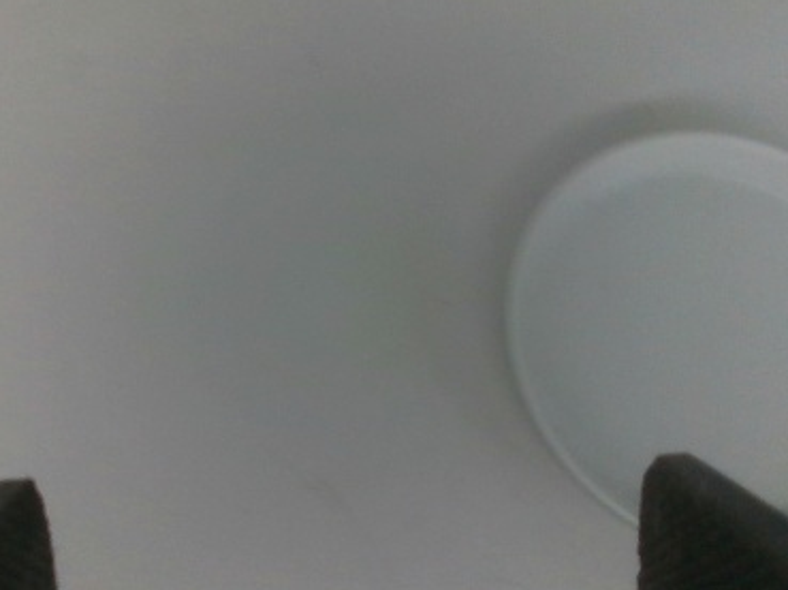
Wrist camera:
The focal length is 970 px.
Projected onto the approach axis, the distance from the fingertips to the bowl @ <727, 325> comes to 32.1 cm.
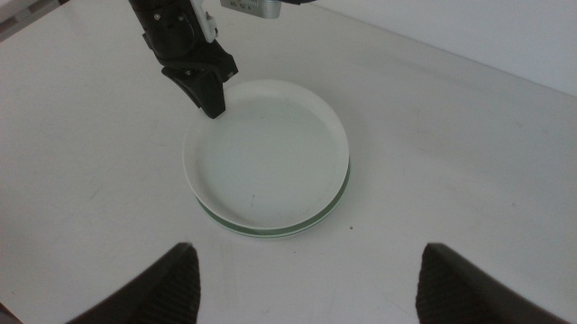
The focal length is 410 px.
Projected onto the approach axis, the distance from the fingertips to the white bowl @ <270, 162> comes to 36.6 cm.
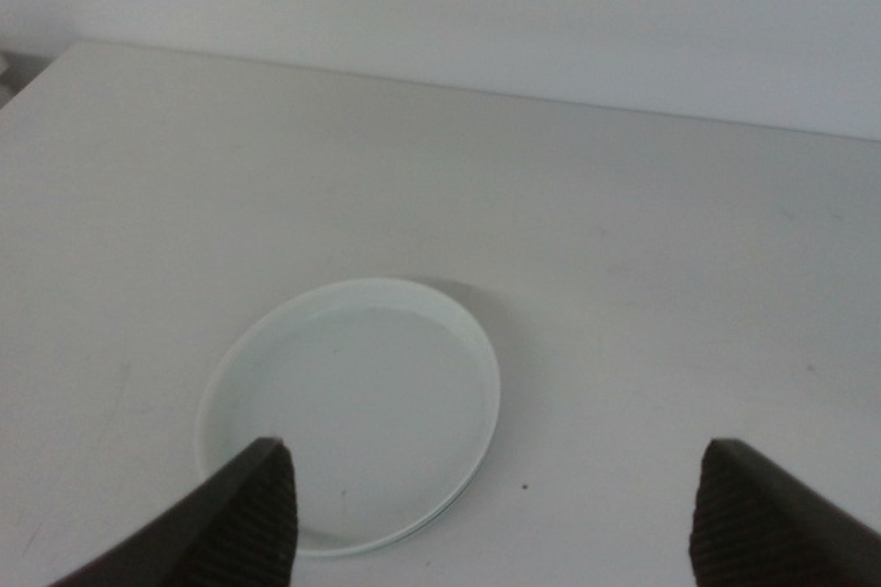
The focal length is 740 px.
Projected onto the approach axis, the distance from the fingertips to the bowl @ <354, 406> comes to 32.3 cm.
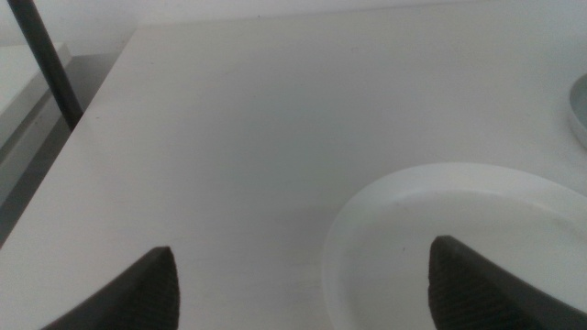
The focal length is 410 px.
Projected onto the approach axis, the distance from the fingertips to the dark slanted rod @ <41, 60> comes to 28.0 cm.
